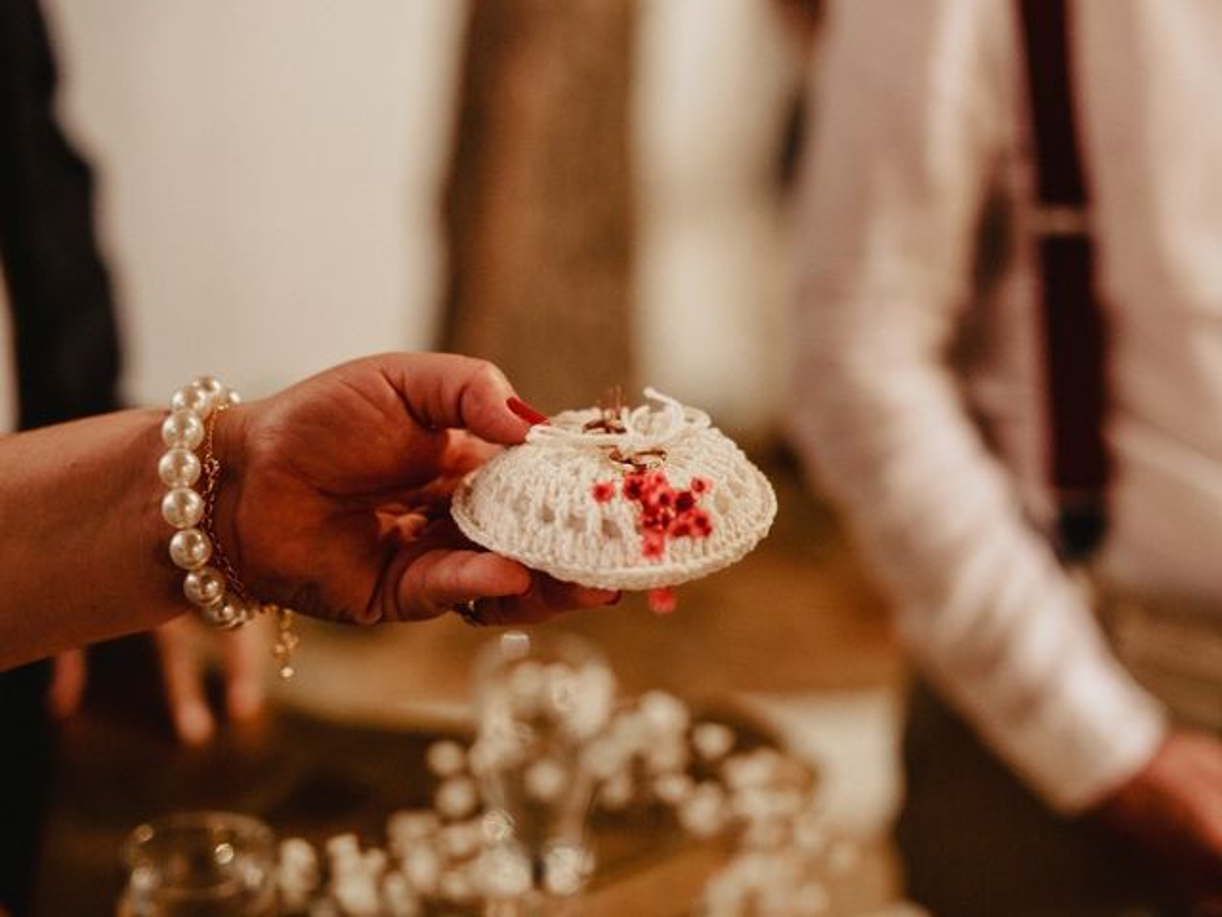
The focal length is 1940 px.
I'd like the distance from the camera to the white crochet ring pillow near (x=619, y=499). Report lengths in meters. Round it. About 0.62 m.
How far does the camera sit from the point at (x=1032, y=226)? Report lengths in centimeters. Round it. About 90 cm.
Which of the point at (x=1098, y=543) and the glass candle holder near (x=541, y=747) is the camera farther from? The point at (x=1098, y=543).
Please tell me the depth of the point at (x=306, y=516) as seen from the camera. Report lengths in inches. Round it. About 26 in.
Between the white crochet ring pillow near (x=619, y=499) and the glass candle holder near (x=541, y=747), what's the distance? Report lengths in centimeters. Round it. About 20 cm.
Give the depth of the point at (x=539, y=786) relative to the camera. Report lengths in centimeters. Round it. About 77 cm.
